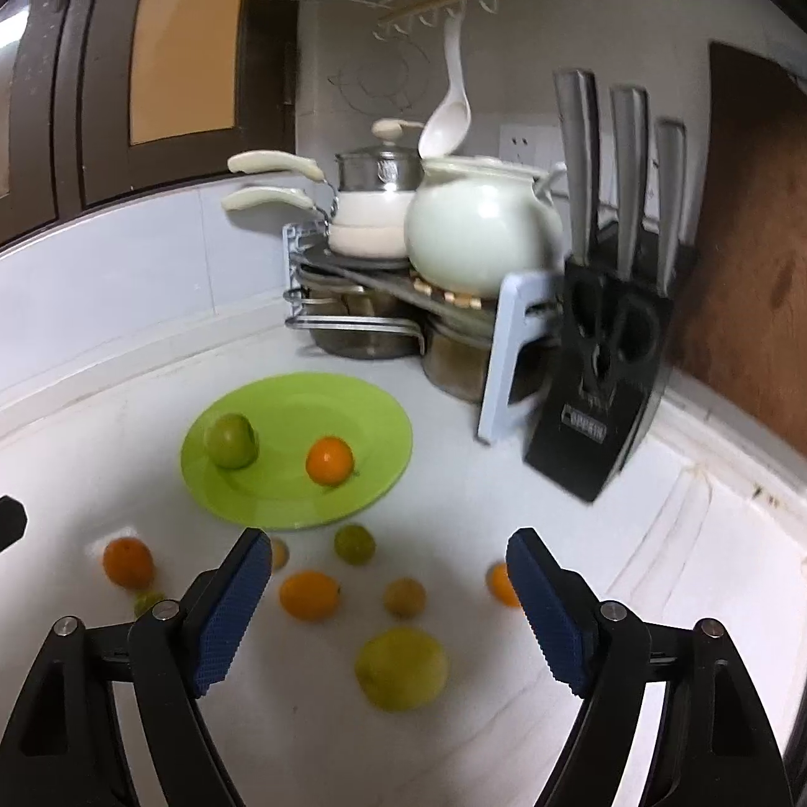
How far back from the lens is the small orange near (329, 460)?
30.2cm
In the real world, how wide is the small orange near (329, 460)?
4.0cm
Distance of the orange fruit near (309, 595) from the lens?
21.8cm
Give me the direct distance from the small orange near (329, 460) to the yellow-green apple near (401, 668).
17.4cm
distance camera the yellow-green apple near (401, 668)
16.7cm
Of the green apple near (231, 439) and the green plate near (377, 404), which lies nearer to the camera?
The green apple
